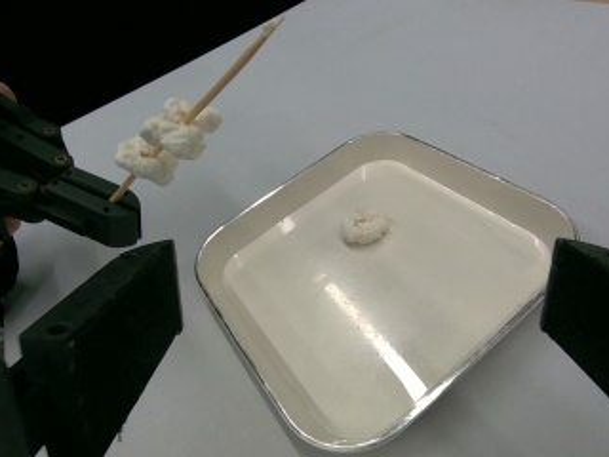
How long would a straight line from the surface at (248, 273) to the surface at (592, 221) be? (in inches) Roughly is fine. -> approx. 7 in
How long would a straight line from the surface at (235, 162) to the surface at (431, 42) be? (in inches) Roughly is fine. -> approx. 8 in
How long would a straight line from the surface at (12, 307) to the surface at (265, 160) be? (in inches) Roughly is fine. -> approx. 8 in
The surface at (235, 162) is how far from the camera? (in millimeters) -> approx. 325 mm
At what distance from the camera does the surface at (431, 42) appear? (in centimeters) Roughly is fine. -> approx. 37 cm
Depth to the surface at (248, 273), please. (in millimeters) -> approx. 236 mm
